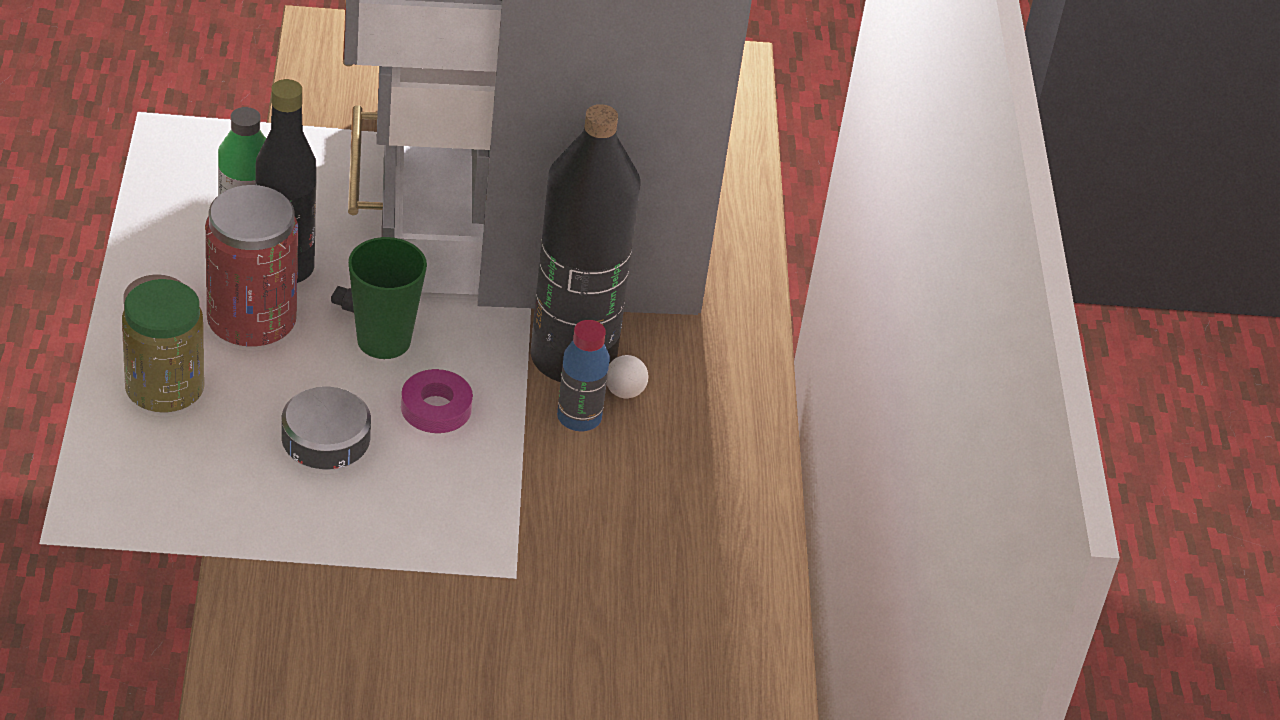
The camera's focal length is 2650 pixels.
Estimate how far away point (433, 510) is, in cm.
249.8
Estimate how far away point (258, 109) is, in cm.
396.2
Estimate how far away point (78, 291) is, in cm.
364.5
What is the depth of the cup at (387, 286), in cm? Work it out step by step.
Real size: about 12.0 cm
Opposite edges: (387, 237), (387, 358)
Size in the image = 358 - 237 = 121 px
Depth = focal length * real size / size in the image = 2650 * 12.0 / 121 = 262.8 cm
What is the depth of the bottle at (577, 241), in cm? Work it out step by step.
Real size: about 8.6 cm
Opposite edges: (542, 238), (631, 248)
Size in the image = sqrt((631 - 542)^2 + (248 - 238)^2) = 90 px
Depth = focal length * real size / size in the image = 2650 * 8.6 / 90 = 253.2 cm
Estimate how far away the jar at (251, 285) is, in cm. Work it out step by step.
Real size: about 16.1 cm
Opposite edges: (251, 185), (251, 346)
Size in the image = 346 - 185 = 161 px
Depth = focal length * real size / size in the image = 2650 * 16.1 / 161 = 265.0 cm
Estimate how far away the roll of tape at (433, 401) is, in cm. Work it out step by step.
Real size: about 6.8 cm
Opposite edges: (401, 401), (471, 401)
Size in the image = 471 - 401 = 70 px
Depth = focal length * real size / size in the image = 2650 * 6.8 / 70 = 257.4 cm
